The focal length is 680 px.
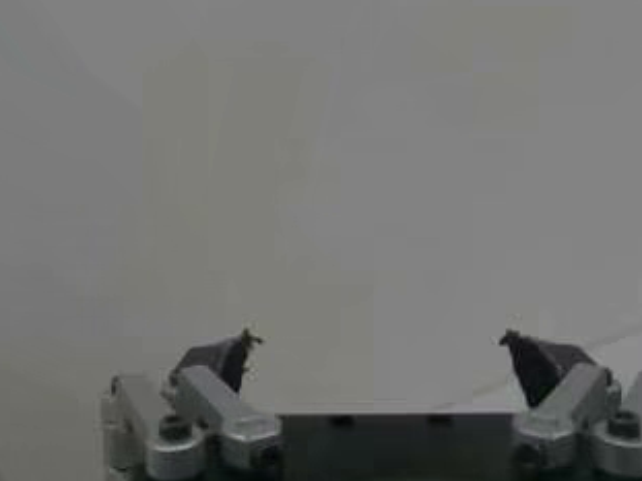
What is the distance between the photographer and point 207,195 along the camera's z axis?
63.2 centimetres

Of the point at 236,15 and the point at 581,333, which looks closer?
the point at 236,15

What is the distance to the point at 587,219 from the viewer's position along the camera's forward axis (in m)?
0.646

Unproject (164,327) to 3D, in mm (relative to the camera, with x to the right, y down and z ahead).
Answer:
(-149, 82, 663)

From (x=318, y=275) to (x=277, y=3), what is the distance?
254 mm

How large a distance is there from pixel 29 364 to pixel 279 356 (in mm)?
239

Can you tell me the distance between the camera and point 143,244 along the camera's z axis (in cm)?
64.3

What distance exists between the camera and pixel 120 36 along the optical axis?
0.597 m

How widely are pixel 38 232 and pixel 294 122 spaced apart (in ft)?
0.847

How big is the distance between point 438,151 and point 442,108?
0.132ft

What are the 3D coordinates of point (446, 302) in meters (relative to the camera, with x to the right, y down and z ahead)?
(0.123, 0.059, 0.663)

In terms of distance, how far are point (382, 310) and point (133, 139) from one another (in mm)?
284

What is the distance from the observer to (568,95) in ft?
2.025

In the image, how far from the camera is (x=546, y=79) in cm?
61.3

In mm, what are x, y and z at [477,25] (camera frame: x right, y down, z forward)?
(143, -195, 601)

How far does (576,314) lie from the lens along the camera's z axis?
66.8cm

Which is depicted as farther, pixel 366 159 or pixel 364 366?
pixel 364 366

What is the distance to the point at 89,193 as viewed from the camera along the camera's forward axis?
0.630 m

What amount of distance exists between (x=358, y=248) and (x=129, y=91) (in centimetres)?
25.5

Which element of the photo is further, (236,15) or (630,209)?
(630,209)

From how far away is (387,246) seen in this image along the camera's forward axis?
64.8 centimetres
